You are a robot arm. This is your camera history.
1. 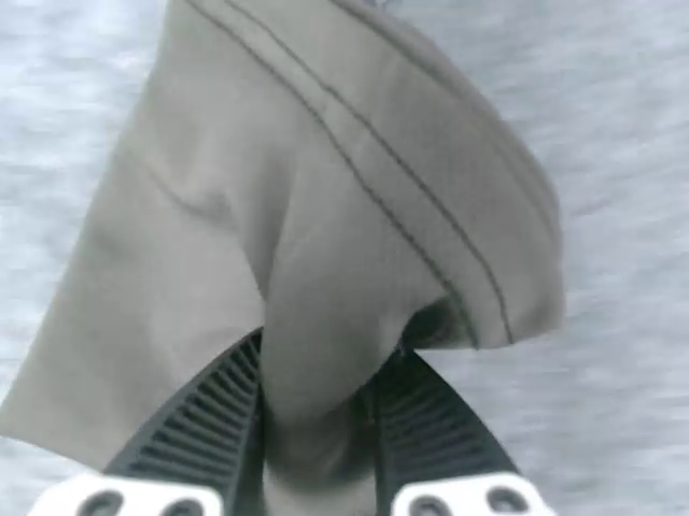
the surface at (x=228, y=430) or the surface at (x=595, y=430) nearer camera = the surface at (x=228, y=430)
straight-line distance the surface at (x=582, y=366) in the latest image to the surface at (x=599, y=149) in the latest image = 7.6 centimeters
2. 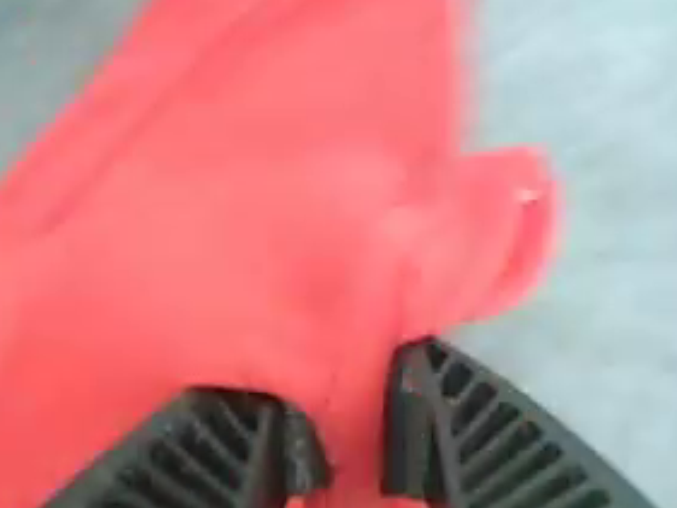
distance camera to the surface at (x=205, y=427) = 11.6 centimeters
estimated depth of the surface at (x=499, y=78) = 37.8 centimeters
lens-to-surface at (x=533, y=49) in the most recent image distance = 38.4 centimeters
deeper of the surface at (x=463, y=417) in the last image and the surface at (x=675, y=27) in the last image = the surface at (x=675, y=27) in the last image
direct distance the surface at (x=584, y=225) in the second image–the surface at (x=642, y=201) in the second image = 3.0 centimeters
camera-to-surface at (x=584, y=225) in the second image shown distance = 39.2 centimeters
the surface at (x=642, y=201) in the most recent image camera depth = 40.5 centimeters
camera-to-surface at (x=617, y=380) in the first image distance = 17.2 centimeters
